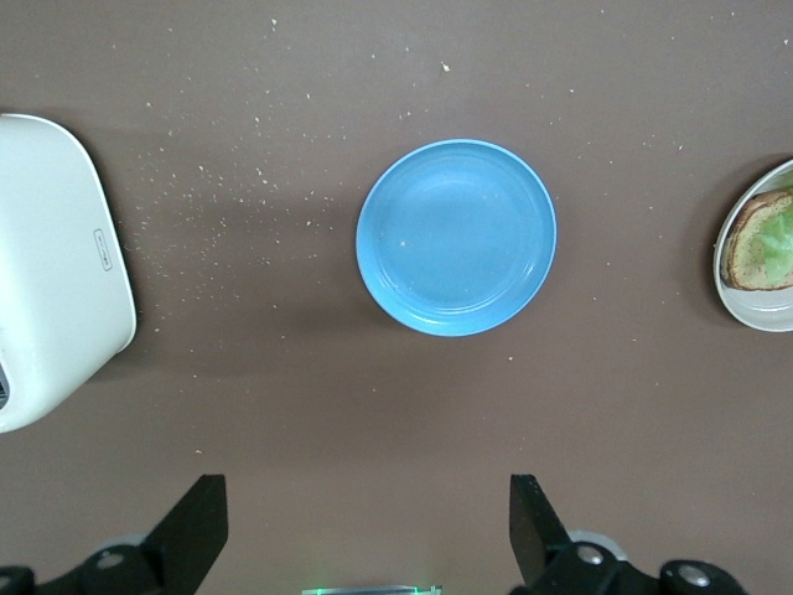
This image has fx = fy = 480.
the blue plate width estimate: 7.8 in
